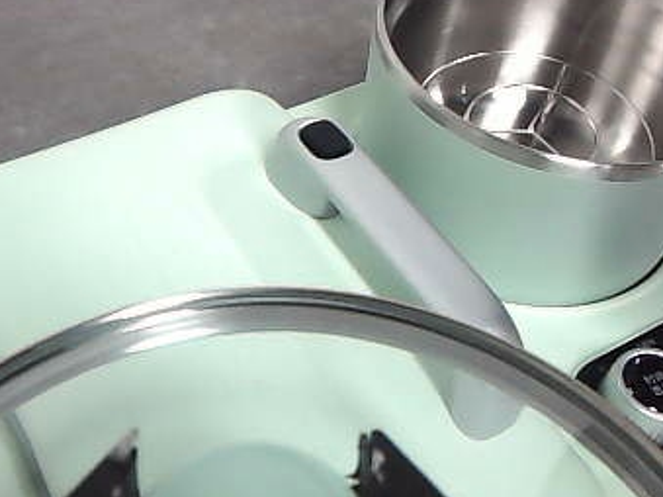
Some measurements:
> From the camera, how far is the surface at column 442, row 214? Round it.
0.37 metres
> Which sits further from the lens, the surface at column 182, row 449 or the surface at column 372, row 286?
the surface at column 372, row 286
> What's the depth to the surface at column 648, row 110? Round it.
0.43 metres
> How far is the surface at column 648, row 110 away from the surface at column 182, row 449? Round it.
0.33 metres
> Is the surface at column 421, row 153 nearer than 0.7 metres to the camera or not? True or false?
true
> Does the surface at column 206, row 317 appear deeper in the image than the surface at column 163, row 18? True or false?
false
